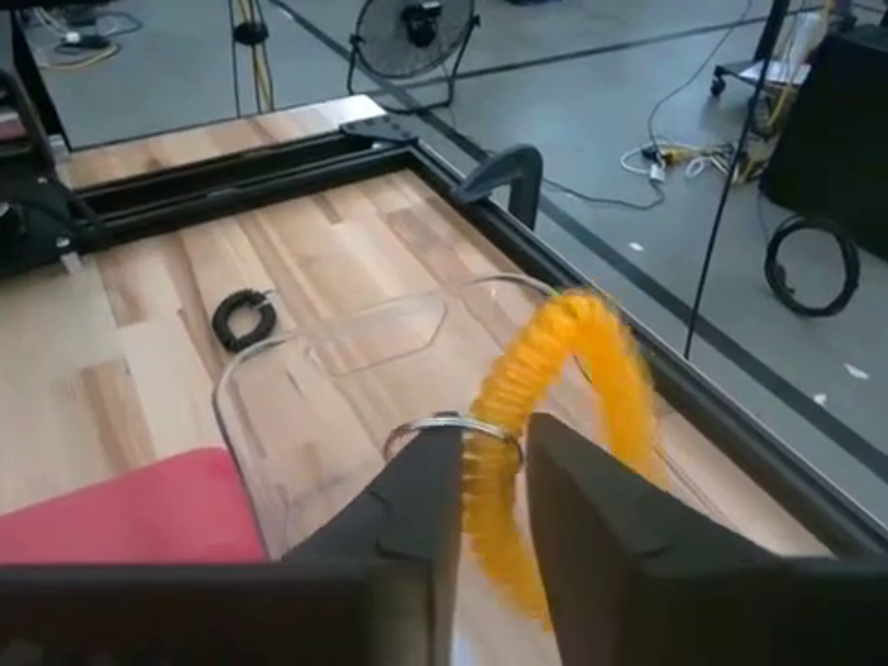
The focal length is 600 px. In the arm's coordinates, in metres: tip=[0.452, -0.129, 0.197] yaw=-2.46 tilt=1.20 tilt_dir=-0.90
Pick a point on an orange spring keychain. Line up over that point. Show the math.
Orange spring keychain: pixel (504, 393)
Spot straight below the gripper: (498, 438)
Offset right in the picture: about 0.001 m
Offset up in the picture: about 0.008 m
Picture right, in the arm's axes = (cos(yaw), sin(yaw)) = (cos(-2.46), sin(-2.46)) = (-0.777, -0.630)
Picture up, in the arm's axes = (-sin(yaw), cos(yaw)) = (0.630, -0.777)
Move = offset right * picture right + offset up * picture up = 0.001 * (-0.777, -0.630) + 0.008 * (0.630, -0.777) = (0.004, -0.007) m
Target = tip + move = (0.452, -0.129) + (0.004, -0.007) = (0.456, -0.136) m
Distance to move = sqrt(0.004^2 + (-0.007)^2) = 0.008 m
Lined up before the move (within 0.02 m)? 0.008 < 0.02, so yes
